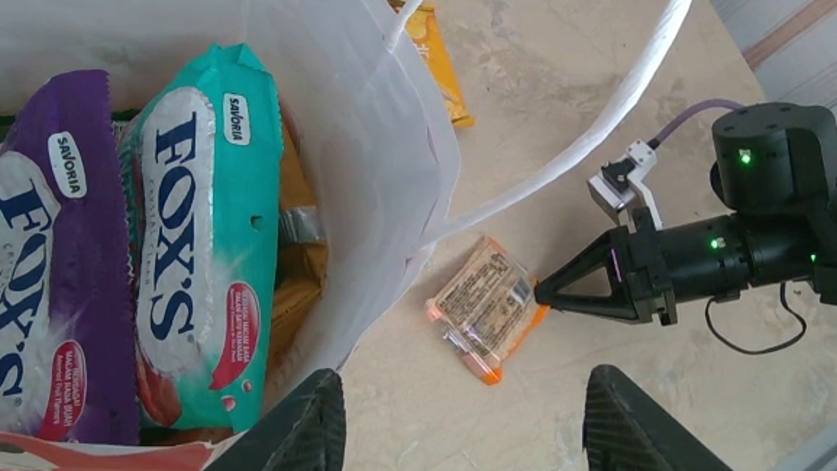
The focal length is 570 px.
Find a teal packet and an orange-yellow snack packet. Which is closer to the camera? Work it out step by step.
Teal packet: pixel (200, 151), depth ≈ 18.9 cm
Orange-yellow snack packet: pixel (484, 310), depth ≈ 41.9 cm
Depths: 18.9 < 41.9
Closer: teal packet
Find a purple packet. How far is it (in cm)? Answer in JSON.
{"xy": [65, 310], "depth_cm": 18.5}
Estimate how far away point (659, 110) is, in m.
0.633
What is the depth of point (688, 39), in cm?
72.1
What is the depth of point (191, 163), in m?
0.188
